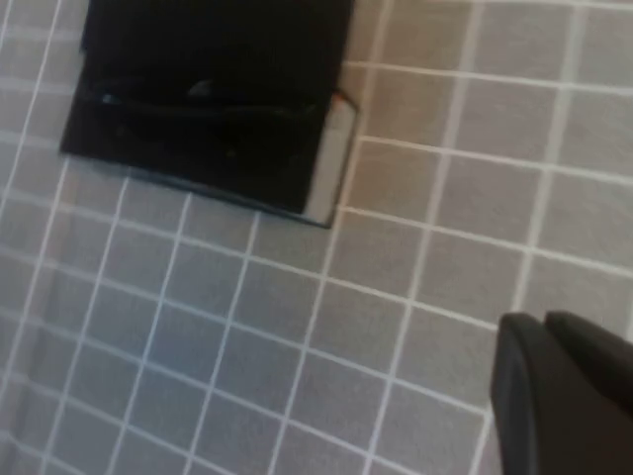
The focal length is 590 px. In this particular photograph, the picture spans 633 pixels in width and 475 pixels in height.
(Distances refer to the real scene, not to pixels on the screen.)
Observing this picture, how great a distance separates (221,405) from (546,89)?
0.237 meters

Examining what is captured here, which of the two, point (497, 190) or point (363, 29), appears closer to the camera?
point (497, 190)

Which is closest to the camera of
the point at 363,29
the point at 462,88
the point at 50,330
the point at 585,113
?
the point at 585,113

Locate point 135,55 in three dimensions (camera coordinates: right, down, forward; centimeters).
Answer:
(-10.2, -11.1, 35.4)

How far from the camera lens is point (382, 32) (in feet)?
1.079

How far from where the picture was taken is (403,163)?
1.030 ft

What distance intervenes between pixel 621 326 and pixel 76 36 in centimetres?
38.0

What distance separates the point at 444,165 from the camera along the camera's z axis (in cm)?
30.6

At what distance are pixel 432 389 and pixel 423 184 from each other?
0.103 metres

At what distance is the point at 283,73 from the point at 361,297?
0.123 meters

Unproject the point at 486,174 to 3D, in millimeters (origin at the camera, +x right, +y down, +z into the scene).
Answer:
(89, -35, 298)

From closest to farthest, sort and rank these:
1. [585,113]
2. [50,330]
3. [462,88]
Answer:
[585,113] → [462,88] → [50,330]

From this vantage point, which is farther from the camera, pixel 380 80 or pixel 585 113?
pixel 380 80

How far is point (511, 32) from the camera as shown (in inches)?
11.92

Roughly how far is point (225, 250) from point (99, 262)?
8.9 cm

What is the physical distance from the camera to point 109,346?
0.365 metres

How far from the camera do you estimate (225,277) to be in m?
0.343

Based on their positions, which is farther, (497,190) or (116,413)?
(116,413)

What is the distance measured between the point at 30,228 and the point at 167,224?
0.107m

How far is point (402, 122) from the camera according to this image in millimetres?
317

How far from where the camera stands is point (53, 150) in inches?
15.90

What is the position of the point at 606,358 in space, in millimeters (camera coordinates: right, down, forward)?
(47, 18, 95)

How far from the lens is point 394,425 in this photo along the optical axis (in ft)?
0.976
